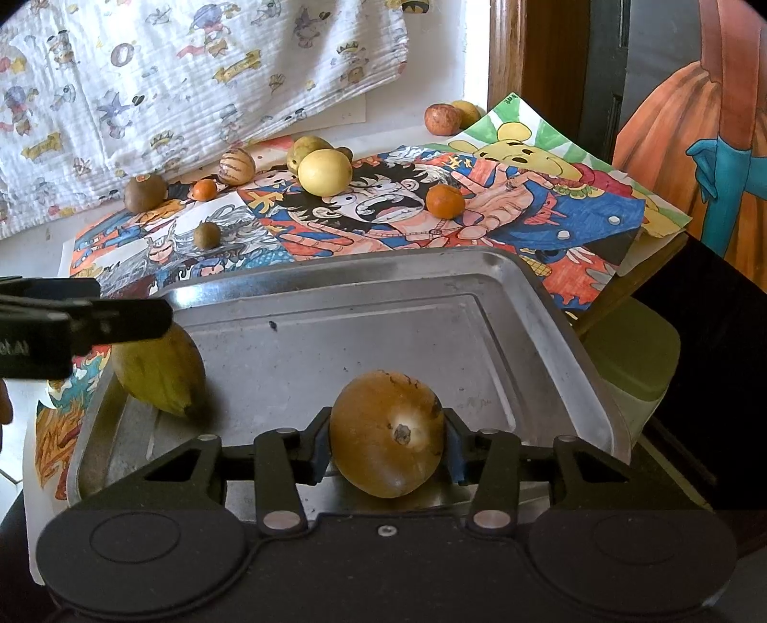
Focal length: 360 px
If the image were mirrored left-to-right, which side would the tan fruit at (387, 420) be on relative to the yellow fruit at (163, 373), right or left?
Left
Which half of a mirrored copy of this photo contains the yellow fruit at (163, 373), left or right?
Right
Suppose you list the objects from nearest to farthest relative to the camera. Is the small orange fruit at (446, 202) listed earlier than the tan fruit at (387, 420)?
No
